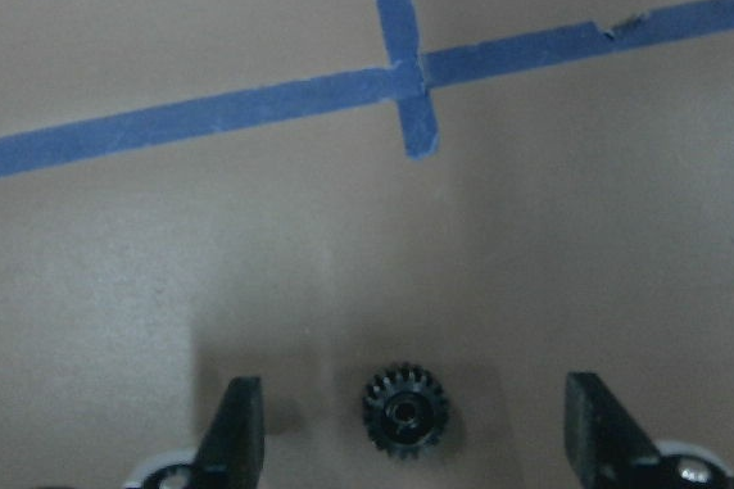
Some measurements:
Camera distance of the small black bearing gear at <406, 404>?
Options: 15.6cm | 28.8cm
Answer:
15.6cm
